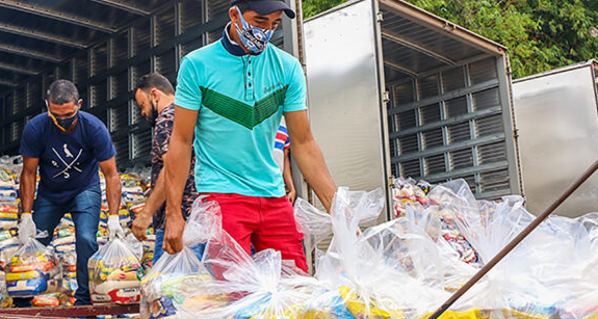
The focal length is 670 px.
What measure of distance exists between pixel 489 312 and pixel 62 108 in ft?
11.0

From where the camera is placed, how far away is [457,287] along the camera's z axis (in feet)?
6.07

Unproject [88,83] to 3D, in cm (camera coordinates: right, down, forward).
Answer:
(-212, -77, 683)

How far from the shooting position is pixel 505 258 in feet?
5.64

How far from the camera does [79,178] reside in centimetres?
453

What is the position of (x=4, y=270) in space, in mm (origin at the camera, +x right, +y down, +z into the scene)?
(-2054, 777, 4750)

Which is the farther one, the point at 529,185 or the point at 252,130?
the point at 529,185

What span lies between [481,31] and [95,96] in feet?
31.3

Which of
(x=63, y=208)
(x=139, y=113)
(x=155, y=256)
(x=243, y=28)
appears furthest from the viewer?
(x=139, y=113)

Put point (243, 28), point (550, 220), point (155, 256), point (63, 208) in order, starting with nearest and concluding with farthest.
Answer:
point (550, 220) < point (243, 28) < point (155, 256) < point (63, 208)

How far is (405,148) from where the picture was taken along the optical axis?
811 cm

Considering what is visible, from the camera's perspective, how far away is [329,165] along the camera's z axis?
565 cm

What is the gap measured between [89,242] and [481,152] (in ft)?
15.1

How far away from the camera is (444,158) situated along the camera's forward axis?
7.73 meters

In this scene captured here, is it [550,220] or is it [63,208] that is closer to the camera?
[550,220]

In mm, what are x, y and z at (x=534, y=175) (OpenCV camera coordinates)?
(2967, 197, 8342)

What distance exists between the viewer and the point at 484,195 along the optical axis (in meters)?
7.38

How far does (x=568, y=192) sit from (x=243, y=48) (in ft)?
5.76

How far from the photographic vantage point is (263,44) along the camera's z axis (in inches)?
104

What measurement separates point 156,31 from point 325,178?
382 cm

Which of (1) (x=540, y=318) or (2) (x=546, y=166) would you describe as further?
(2) (x=546, y=166)

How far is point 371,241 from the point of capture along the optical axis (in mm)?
1979

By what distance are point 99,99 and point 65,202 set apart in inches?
94.6
